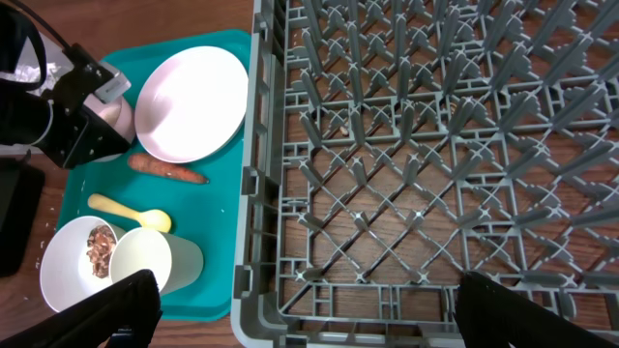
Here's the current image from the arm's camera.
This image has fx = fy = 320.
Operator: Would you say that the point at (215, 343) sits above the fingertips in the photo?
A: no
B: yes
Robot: A
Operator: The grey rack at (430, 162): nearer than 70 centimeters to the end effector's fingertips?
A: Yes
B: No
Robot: A
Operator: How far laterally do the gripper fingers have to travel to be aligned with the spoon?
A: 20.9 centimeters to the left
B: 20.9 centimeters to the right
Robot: A
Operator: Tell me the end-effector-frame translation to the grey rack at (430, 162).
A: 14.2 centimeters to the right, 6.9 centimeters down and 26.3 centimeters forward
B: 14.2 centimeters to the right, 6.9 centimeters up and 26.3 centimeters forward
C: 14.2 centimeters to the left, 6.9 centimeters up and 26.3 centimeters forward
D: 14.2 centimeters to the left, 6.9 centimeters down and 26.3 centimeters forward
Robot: A
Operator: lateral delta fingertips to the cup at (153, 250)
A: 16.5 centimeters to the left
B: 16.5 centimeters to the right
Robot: A
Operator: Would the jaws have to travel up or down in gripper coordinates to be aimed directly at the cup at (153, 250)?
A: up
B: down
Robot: B
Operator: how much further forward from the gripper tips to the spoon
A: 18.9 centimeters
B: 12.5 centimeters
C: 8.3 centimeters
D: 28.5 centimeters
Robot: D
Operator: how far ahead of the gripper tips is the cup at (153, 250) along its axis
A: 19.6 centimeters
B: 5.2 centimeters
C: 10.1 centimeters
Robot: A
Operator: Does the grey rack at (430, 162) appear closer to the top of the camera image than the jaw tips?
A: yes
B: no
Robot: A
